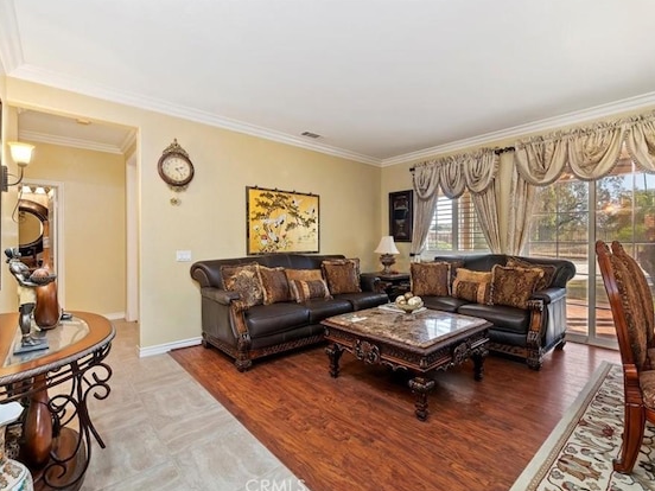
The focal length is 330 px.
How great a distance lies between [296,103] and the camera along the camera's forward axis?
3602 mm

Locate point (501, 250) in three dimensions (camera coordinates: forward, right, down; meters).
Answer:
(4.38, 2.35, 0.07)

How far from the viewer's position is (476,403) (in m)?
2.43

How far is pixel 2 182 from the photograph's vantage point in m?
2.30

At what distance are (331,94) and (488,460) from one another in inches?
129

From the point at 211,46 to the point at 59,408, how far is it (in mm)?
2551

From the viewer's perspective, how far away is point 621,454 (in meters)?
1.76

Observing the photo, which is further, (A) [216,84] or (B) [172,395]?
(A) [216,84]

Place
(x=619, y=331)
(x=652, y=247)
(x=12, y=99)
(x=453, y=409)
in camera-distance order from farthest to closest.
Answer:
(x=652, y=247) > (x=12, y=99) > (x=453, y=409) > (x=619, y=331)

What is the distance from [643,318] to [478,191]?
280cm

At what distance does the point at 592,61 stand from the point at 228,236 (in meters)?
4.03

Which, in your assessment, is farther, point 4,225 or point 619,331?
point 4,225

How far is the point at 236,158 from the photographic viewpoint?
4.23 m

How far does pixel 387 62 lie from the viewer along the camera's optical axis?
2735 millimetres

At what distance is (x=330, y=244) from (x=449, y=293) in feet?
6.68

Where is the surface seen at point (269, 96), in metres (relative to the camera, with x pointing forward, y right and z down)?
(3.42, -0.60, -1.55)

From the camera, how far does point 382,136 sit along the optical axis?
4764 millimetres

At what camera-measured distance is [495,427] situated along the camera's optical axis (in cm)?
212

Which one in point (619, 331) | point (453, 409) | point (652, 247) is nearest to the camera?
point (619, 331)

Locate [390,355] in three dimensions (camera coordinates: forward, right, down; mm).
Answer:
(2479, 484, 834)

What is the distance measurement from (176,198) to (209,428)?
2520 millimetres

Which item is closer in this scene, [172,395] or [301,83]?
[172,395]

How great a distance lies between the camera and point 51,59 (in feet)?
9.05
